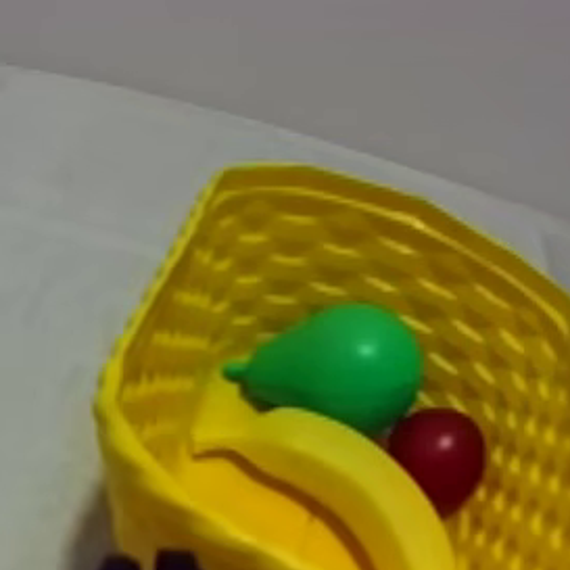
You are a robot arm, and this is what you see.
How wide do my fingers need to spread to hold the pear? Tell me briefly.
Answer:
For the pear, the width is 4.9 cm.
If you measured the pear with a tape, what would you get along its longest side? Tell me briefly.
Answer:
The longest measurement of the pear is around 7.4 cm.
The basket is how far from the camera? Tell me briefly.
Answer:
The basket lies at roughly 36.3 cm from the camera.
